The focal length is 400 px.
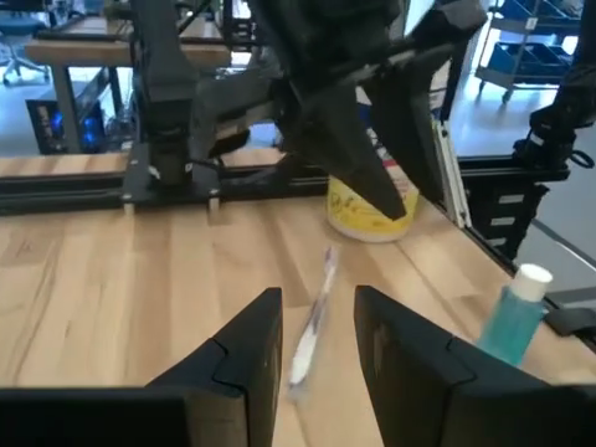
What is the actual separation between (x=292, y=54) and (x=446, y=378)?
7.36 inches

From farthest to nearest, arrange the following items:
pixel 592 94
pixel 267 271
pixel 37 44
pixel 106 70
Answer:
pixel 106 70
pixel 37 44
pixel 592 94
pixel 267 271

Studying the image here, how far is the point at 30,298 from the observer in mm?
365

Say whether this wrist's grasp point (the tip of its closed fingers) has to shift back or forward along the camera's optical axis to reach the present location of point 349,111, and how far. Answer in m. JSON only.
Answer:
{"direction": "forward", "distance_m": 0.095}

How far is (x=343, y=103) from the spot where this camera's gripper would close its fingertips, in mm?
124

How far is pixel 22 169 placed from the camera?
1.926ft

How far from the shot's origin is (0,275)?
389 mm

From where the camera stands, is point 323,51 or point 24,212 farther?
point 24,212

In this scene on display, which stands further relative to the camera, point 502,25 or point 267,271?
point 502,25

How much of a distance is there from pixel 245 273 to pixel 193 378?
363 millimetres

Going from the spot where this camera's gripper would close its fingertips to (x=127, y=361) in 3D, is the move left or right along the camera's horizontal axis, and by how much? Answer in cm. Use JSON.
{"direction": "left", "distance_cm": 14.3}

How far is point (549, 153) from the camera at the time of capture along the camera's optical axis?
2.162ft

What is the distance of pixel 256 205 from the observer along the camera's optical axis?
546 mm

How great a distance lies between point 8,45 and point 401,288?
15.275ft

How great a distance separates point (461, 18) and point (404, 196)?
0.246 meters

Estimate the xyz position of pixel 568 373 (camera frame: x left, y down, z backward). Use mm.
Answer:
(-226, 125, -338)

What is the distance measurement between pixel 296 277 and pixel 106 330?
0.186 m

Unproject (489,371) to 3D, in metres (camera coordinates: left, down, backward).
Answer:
(-0.030, 0.023, -0.063)

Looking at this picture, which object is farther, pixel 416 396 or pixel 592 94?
pixel 592 94

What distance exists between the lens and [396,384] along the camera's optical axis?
0.256 feet

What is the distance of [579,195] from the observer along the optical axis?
8.920 feet

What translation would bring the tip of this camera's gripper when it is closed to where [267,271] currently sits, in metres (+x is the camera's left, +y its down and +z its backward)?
(0.039, 0.031, -0.316)

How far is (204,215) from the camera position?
51.4cm

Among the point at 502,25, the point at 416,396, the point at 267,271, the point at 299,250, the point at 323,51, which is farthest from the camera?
the point at 502,25

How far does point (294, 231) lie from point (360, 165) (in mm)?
292

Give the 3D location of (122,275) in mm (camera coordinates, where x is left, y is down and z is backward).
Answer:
(179, 52, -402)

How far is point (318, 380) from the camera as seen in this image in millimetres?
314
